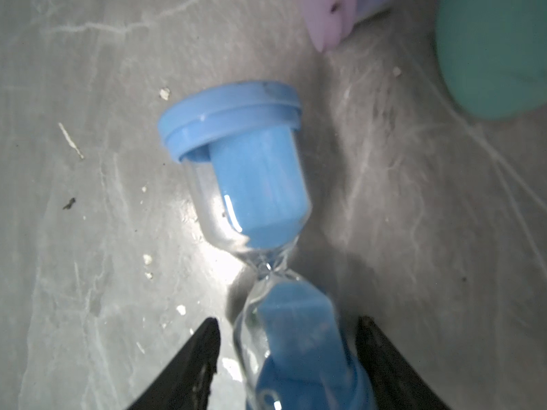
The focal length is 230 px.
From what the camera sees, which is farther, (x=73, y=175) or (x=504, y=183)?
(x=73, y=175)

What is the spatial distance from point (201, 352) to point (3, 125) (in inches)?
5.41

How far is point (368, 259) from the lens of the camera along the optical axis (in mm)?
95

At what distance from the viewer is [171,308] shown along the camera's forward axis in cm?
11.0

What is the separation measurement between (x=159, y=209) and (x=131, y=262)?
0.095 feet

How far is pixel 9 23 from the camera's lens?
10.5 cm

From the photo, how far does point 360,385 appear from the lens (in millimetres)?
76

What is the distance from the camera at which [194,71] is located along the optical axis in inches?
3.78

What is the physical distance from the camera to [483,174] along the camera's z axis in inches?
3.37

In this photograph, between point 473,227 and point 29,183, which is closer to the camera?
point 473,227

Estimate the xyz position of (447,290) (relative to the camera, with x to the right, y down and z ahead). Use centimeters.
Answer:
(7.0, 3.2, 9.2)

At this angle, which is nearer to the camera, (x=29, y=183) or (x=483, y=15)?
(x=483, y=15)

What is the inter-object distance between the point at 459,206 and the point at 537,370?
7.0 cm

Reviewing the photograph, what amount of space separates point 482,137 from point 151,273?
148 mm

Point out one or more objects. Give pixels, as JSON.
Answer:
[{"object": "blue hourglass", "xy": [254, 185]}]

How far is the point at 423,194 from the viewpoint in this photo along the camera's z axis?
3.52 inches

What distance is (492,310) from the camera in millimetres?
91

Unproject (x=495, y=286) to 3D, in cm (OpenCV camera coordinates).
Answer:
(8.7, 3.0, 9.0)
